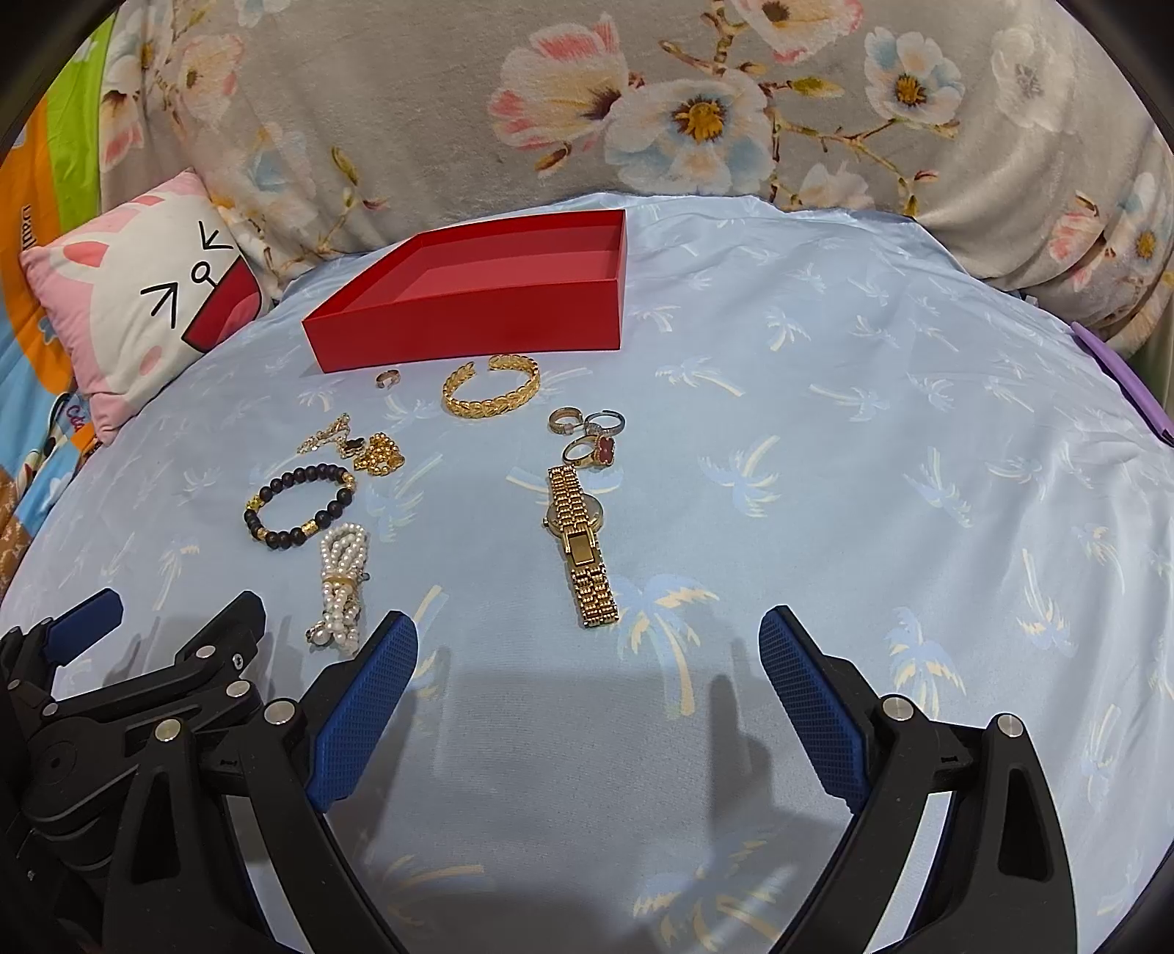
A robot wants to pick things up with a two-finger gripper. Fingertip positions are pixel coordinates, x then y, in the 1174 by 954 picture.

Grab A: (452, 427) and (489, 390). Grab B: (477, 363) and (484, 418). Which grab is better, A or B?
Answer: A

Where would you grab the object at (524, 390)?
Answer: [[449, 422], [480, 396]]

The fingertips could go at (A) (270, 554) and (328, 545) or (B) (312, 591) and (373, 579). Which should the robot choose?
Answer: B

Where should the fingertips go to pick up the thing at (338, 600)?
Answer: [[289, 595], [401, 570]]

